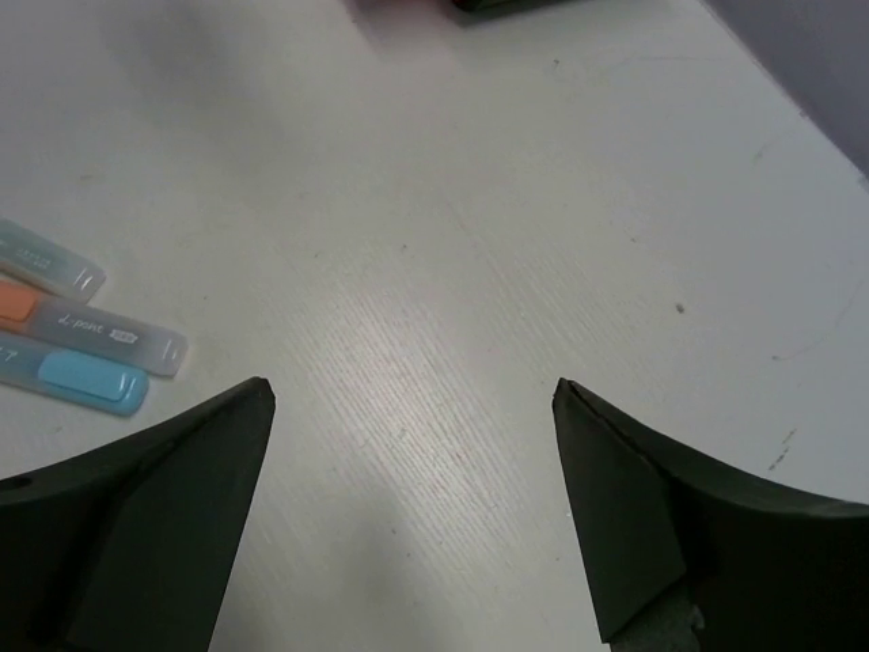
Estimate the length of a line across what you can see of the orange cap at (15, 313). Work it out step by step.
True span ≈ 2.3 cm
Edge pixels: (11, 331), (22, 286)
Apparent span = √((22 − 11)² + (331 − 286)²) = 46 px
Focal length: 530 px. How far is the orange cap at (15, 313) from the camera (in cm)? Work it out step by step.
Distance from the camera = focal length × true span ÷ apparent span = 530 × 2.3 ÷ 46 = 26.5 cm
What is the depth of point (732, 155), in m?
0.41
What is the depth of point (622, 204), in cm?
37.0
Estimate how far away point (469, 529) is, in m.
0.28
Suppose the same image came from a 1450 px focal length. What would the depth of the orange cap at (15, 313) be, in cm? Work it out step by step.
Distance from the camera = focal length × true span ÷ apparent span = 1450 × 2.3 ÷ 46 = 72.5 cm
